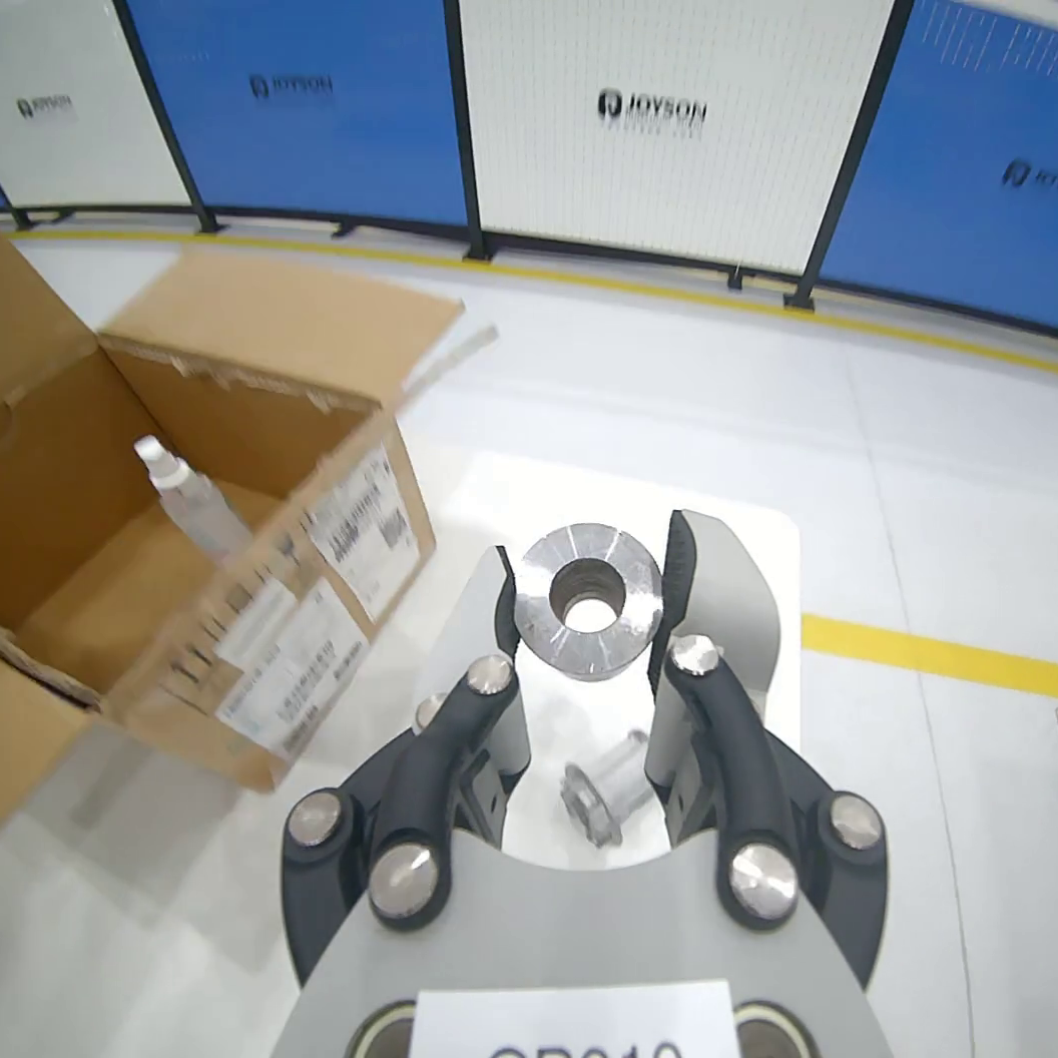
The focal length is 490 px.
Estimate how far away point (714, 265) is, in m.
2.12
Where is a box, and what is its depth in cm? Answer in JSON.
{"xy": [311, 602], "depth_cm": 31.2}
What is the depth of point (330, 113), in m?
1.85
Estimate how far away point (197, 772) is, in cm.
33.2
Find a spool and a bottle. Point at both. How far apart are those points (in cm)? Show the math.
Spool: at (606, 791), depth ~ 30.1 cm
Bottle: at (186, 502), depth ~ 34.8 cm
Gap in the image plane ~ 35.5 cm
Depth gap = 34.8 - 30.1 = 4.7 cm
Straight-line distance = sqrt(gap in the image plane**2 + depth gap**2) = sqrt(35.5**2 + 4.7**2) = 35.8 cm
